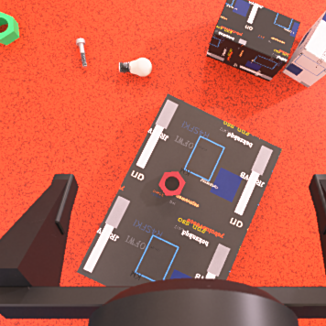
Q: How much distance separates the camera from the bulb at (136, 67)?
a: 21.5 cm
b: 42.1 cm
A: b
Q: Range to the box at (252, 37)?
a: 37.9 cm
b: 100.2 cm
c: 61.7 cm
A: a
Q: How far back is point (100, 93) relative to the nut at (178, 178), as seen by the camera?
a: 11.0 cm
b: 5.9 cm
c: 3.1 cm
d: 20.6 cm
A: b
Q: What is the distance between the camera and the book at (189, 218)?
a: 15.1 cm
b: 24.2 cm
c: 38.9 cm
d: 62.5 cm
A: c
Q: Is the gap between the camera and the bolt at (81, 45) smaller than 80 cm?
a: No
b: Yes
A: b
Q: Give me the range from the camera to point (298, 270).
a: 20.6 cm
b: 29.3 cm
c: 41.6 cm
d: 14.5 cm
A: c
